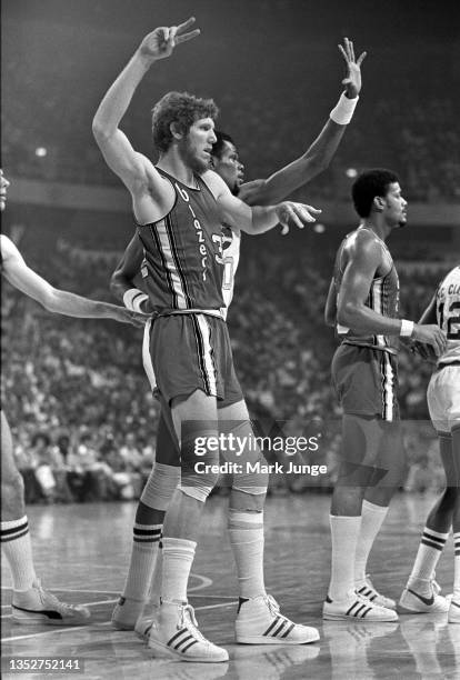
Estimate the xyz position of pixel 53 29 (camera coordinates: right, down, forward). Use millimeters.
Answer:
(-4864, -8576, 59062)

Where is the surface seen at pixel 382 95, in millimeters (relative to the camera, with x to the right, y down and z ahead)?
(4304, -6902, 60250)

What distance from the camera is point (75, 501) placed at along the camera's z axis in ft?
110

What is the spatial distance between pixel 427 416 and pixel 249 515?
3652 cm

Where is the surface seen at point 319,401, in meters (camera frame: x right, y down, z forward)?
(1.92, 1.33, 45.97)

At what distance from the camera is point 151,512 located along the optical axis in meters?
10.3

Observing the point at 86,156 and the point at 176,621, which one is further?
the point at 86,156

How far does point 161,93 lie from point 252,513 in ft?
164

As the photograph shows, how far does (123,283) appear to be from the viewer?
10.8 meters

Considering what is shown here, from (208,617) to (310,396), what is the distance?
35807mm

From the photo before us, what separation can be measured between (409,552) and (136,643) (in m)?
8.26

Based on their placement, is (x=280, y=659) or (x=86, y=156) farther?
(x=86, y=156)

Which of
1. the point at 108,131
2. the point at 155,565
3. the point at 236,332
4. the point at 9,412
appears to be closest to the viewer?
the point at 108,131

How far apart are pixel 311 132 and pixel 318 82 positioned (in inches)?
140

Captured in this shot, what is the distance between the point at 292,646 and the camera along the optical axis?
9.20m

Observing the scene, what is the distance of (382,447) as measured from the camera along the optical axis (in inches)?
447

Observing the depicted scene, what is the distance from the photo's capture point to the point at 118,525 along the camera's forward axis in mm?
24422

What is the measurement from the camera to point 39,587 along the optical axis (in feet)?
34.6

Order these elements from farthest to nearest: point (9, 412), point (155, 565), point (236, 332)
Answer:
1. point (236, 332)
2. point (9, 412)
3. point (155, 565)

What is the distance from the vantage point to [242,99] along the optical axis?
59.7 metres

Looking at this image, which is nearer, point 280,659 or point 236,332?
point 280,659

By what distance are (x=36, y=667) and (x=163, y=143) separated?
102 inches

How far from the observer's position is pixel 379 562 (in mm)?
16094
